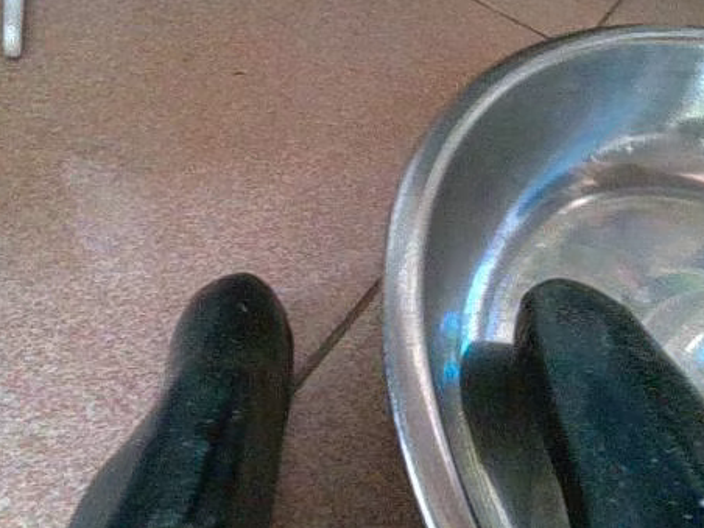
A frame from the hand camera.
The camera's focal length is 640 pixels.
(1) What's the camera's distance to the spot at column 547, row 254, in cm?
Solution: Roughly 13.9cm from the viewpoint.
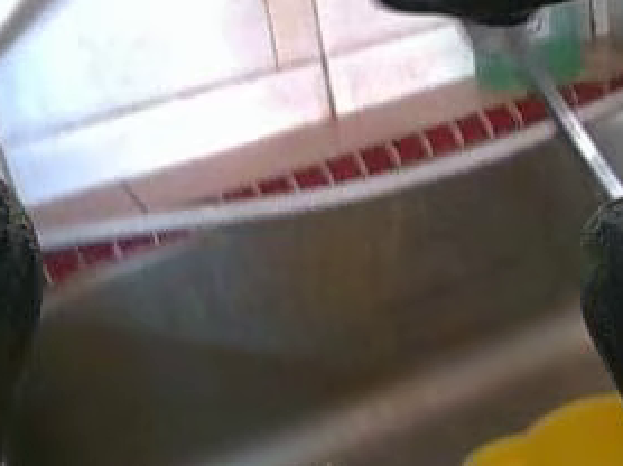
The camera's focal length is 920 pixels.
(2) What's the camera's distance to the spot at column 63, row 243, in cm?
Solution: Roughly 41.3cm from the viewpoint.
